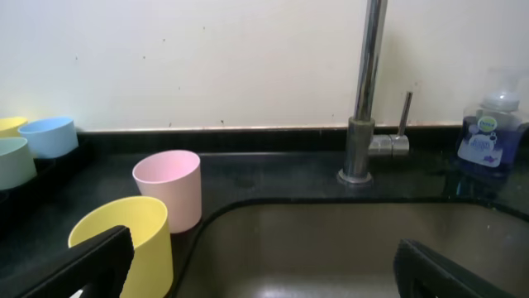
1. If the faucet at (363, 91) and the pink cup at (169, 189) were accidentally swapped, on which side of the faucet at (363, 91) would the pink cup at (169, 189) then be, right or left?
Right
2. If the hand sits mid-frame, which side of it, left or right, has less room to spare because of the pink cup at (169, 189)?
Left
